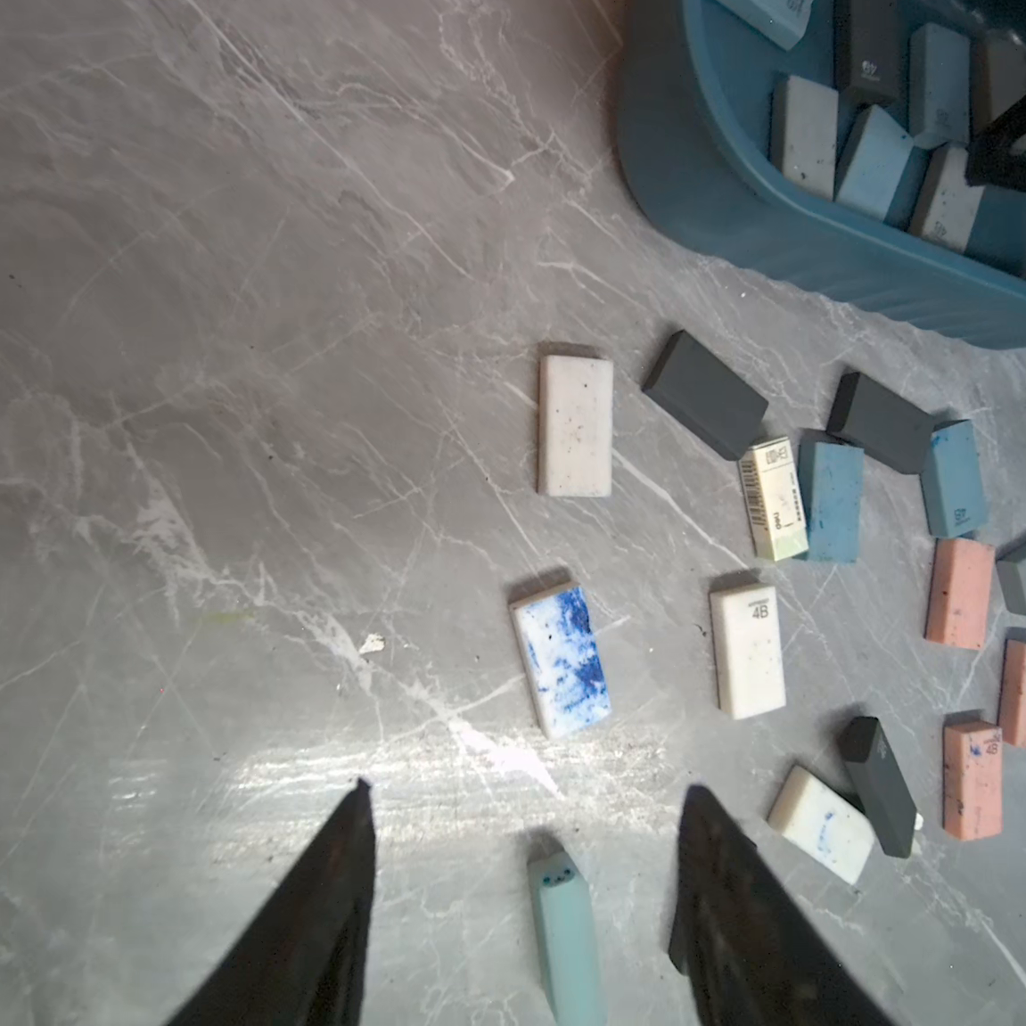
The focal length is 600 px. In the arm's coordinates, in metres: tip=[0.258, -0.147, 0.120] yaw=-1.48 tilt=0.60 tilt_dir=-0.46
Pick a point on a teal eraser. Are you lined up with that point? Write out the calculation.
Teal eraser: at (565, 938)
Spot straight below the gripper: (421, 657)
Gap right in the image ~ 0.045 m
Gap up in the image ~ -0.086 m
Image right, in the arm's axes = (cos(yaw), sin(yaw)) = (cos(-1.48), sin(-1.48)) = (0.091, -0.996)
Image up, in the arm's axes = (-sin(yaw), cos(yaw)) = (0.996, 0.091)
Move = gap right * image right + gap up * image up = 0.045 * (0.091, -0.996) + (-0.086) * (0.996, 0.091) = (-0.082, -0.053) m
Goal = tip + move = (0.258, -0.147) + (-0.082, -0.053) = (0.176, -0.200) m
Length of the move = sqrt((-0.082)**2 + (-0.053)**2) = 0.098 m
Lined up (within 0.02 m)? 0.098 >= 0.02, so no
